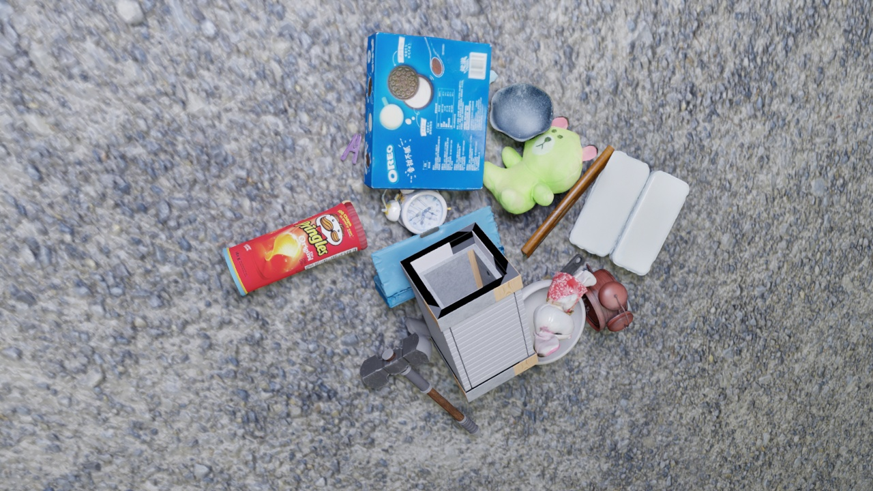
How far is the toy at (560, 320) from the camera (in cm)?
116.7
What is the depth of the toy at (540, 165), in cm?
110.3
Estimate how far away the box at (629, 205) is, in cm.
124.6
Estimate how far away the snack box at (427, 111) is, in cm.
100.4
